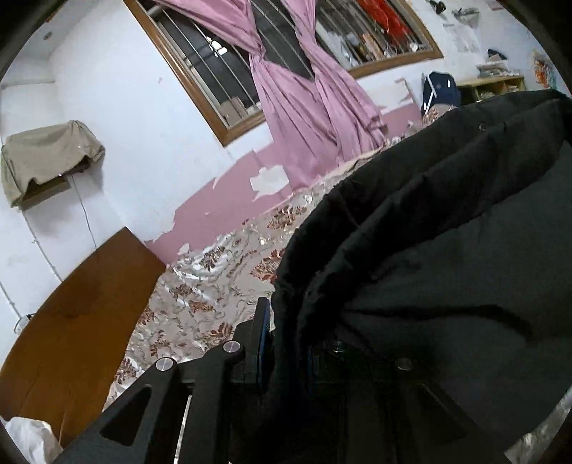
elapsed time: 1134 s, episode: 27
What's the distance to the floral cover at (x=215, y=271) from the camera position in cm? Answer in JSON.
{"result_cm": 104.4}

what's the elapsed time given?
1134 s

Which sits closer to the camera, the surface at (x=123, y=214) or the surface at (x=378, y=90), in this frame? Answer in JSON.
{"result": "surface at (x=378, y=90)"}

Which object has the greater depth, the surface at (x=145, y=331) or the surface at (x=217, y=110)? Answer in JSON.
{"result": "surface at (x=217, y=110)"}

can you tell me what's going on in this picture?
it's a tilted view of a room where a dark piece of clothing or cloth is in front of the camera, with a patterned cover, a white and pink wall and a barred window behind it.

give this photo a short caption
dark fabric up close in a tilted room

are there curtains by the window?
yes, there are pink curtains hanging at the window.

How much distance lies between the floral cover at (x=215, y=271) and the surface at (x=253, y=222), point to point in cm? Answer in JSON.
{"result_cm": 30.7}

